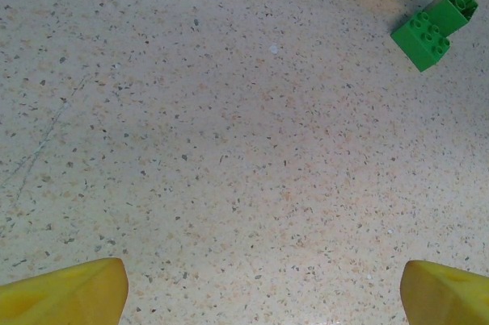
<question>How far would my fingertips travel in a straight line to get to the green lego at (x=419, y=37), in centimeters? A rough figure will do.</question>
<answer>Close to 29 cm.</answer>
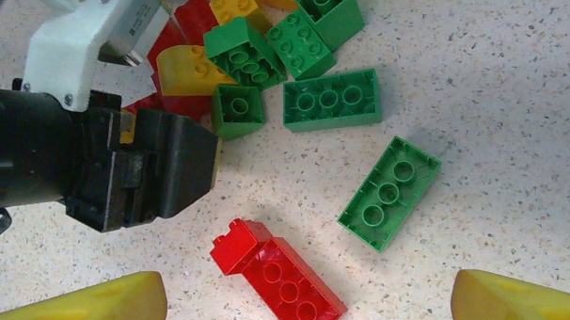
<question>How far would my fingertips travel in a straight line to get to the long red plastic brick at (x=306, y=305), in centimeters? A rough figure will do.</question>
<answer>Close to 14 cm.</answer>
